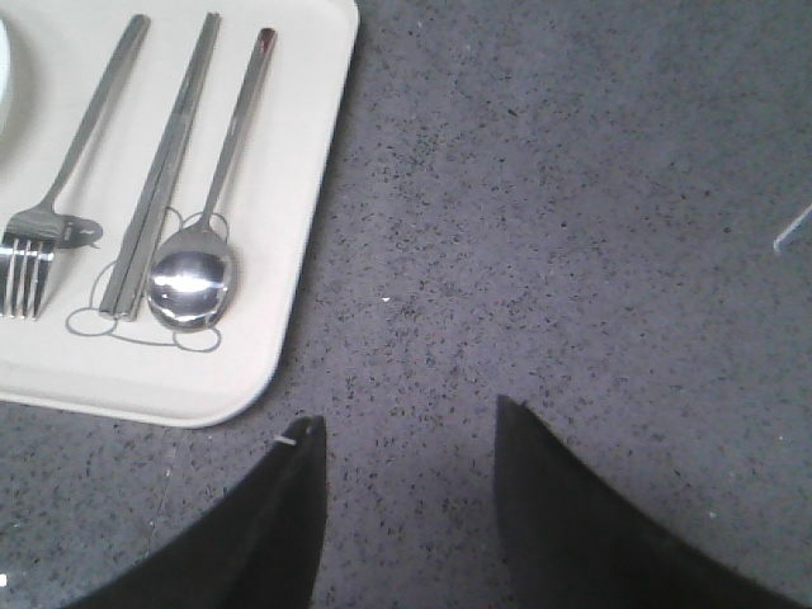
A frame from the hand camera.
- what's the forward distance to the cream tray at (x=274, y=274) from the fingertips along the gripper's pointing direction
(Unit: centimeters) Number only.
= 17.9
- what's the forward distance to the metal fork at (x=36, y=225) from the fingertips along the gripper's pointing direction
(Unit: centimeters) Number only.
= 18.5
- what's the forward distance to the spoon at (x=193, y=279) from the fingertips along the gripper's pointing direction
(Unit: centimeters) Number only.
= 17.1
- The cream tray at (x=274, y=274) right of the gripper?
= No
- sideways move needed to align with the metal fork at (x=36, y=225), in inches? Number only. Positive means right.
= -6.9
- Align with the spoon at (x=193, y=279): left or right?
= left
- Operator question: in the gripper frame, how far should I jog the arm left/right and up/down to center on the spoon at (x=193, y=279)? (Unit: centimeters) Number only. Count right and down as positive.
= (-9.9, 2.5)
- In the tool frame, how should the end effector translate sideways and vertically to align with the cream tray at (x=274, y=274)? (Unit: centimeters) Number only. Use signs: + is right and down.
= (-6.4, 2.5)
